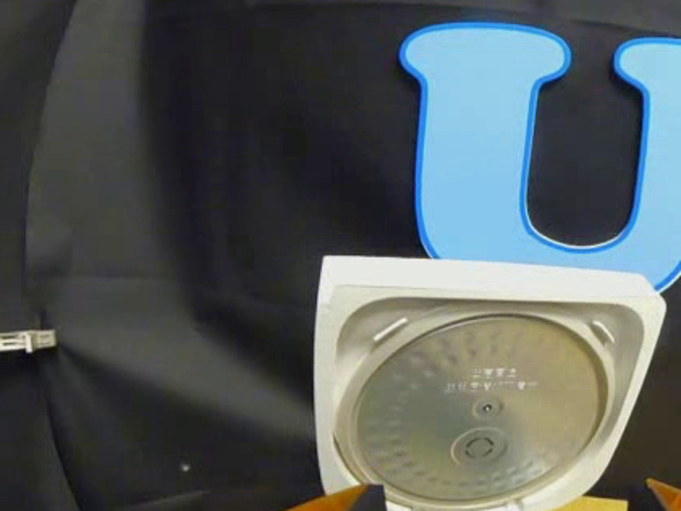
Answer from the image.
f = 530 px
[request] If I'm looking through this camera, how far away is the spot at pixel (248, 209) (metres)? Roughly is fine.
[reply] Roughly 0.61 m.
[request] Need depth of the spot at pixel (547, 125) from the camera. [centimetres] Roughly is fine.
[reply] Roughly 43 cm.
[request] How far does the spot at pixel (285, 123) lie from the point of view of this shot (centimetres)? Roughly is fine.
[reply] Roughly 56 cm.
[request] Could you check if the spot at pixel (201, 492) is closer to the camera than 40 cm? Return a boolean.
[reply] False
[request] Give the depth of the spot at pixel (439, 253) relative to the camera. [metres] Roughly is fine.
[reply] Roughly 0.50 m.
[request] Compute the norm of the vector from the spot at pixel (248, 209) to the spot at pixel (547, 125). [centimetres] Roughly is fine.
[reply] Roughly 35 cm.
